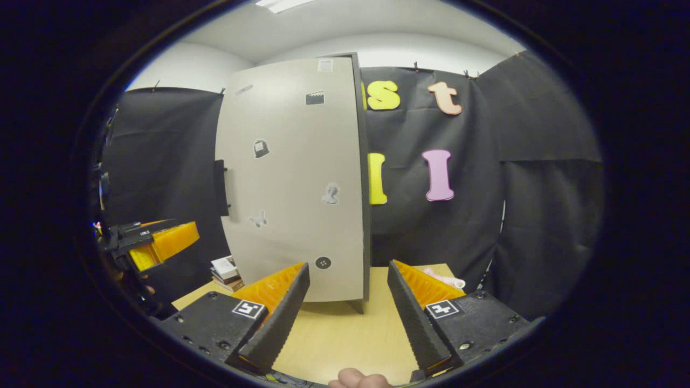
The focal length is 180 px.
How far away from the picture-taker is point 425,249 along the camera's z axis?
0.809 meters

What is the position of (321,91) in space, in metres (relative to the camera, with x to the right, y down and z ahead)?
(-0.054, -0.261, 0.302)

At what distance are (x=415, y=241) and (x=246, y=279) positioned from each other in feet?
2.549

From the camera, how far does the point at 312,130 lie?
31.4cm

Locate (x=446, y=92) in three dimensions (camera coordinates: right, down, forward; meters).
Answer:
(0.567, -0.685, 0.681)

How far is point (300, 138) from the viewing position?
31.4 centimetres

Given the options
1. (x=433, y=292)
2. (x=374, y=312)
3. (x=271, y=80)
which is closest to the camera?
(x=433, y=292)

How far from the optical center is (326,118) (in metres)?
0.313

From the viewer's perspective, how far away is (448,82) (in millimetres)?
660

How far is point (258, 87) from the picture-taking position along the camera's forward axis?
0.290m

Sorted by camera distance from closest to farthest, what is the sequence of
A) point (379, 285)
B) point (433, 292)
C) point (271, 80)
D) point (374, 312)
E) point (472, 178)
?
1. point (433, 292)
2. point (271, 80)
3. point (374, 312)
4. point (379, 285)
5. point (472, 178)

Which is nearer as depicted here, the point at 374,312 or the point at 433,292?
the point at 433,292

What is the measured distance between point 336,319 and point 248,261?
1.099 feet

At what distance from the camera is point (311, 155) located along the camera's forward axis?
1.053 feet

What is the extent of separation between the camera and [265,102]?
0.297 metres

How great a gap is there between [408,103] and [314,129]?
0.729 metres

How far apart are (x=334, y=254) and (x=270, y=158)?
26.4 centimetres

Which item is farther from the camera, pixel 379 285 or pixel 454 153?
pixel 454 153

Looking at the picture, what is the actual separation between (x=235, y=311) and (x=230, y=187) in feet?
1.116

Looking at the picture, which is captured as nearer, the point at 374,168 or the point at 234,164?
the point at 234,164

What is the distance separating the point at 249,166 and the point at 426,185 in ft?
2.476

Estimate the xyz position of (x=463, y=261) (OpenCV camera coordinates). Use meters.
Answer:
(0.667, 0.411, 0.760)

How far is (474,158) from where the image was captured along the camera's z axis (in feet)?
2.270
